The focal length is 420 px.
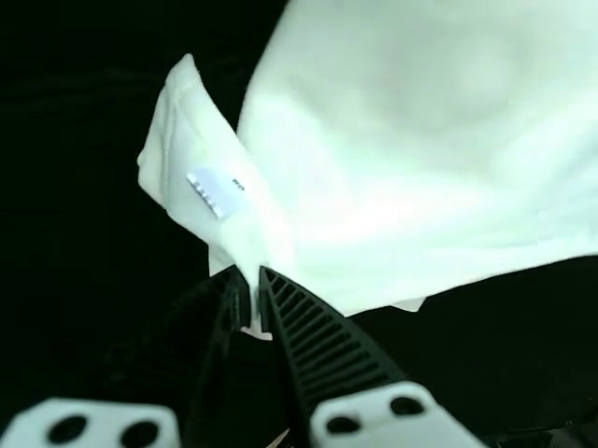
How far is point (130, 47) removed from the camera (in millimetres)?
159

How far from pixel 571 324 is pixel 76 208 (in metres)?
0.259

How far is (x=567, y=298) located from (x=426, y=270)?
0.099m

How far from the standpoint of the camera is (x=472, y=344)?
23.6 centimetres

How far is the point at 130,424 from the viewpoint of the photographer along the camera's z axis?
72 mm

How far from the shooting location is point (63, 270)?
20.4 cm

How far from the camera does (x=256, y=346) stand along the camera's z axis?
227mm

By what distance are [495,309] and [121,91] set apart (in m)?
0.209

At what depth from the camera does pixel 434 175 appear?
0.177m

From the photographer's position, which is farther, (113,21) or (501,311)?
(501,311)

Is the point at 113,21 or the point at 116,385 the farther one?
the point at 113,21

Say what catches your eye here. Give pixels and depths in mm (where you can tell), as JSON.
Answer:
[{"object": "small label", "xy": [217, 191]}, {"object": "cloth", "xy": [411, 140], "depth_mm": 173}]

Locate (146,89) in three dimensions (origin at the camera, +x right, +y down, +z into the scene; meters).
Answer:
(-0.056, -0.050, 0.167)

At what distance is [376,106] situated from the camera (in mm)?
167

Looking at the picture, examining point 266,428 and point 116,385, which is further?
point 266,428

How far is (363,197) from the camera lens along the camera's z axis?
17.3cm

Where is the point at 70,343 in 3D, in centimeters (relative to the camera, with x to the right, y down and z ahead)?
(-11.6, 6.6, 22.6)

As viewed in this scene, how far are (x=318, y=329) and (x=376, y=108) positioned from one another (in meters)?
0.098
